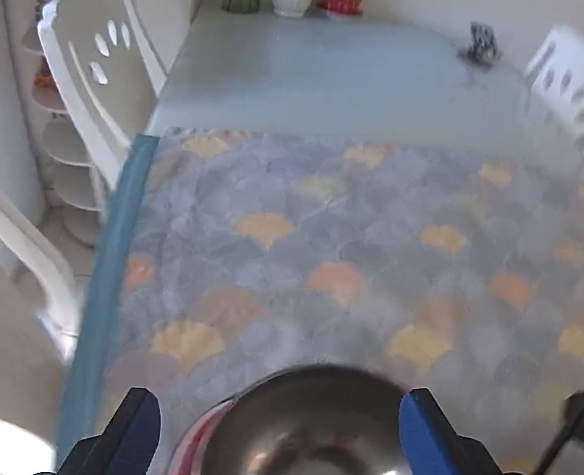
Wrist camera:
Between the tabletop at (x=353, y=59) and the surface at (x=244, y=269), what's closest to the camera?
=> Going with the surface at (x=244, y=269).
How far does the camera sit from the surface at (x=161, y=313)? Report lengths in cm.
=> That's 34.4cm.
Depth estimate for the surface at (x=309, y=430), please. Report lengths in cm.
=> It's roughly 19.2cm from the lens.
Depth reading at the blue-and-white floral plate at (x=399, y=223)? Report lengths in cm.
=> I can't answer that: there isn't a blue-and-white floral plate in the photo.
